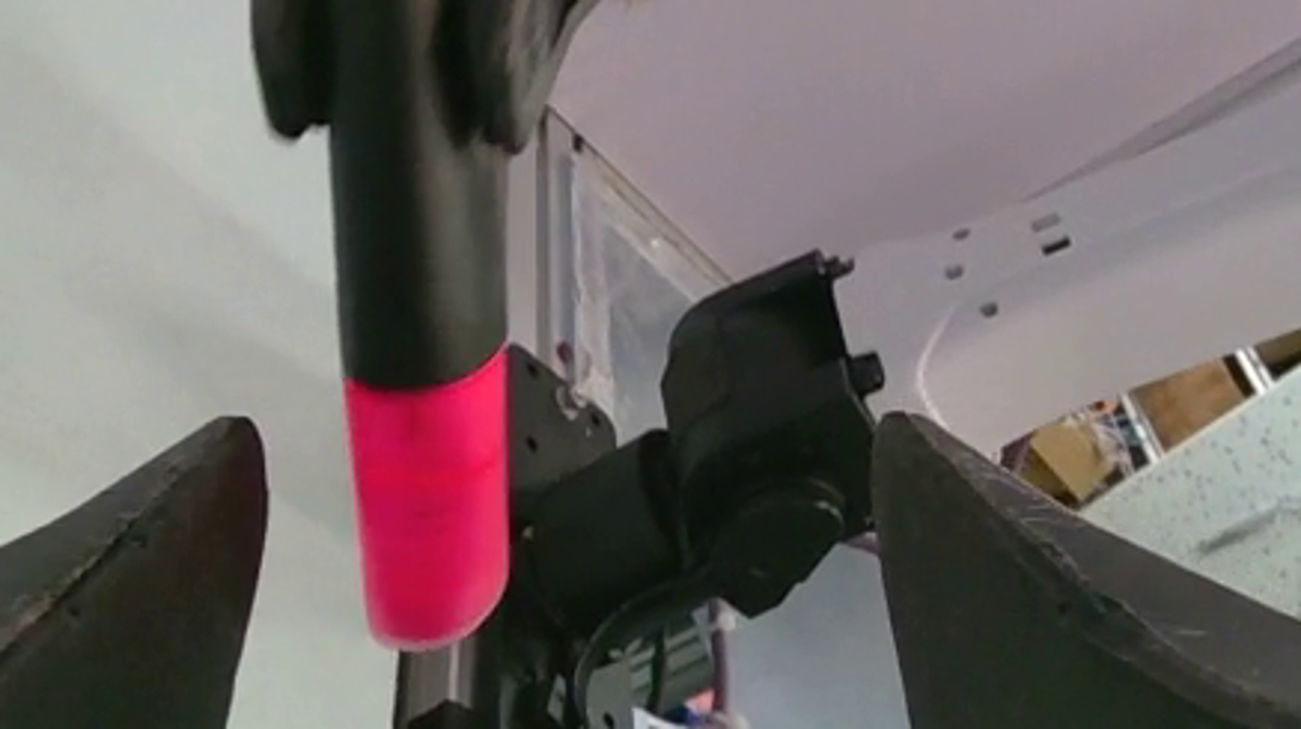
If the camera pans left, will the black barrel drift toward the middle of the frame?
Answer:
yes
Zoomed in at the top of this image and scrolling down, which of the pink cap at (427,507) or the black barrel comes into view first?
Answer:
the black barrel
